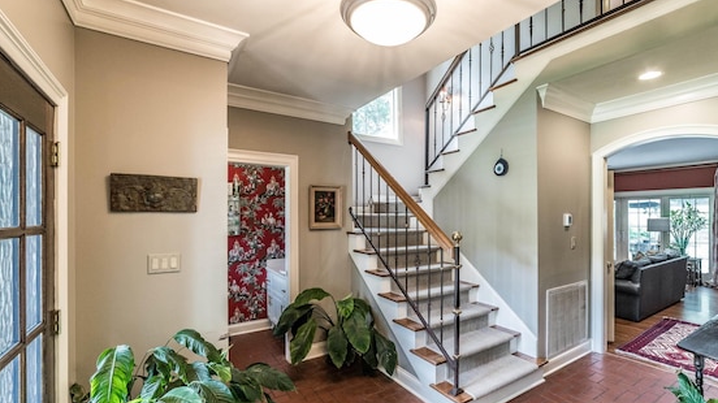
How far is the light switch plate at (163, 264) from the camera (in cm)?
201.8
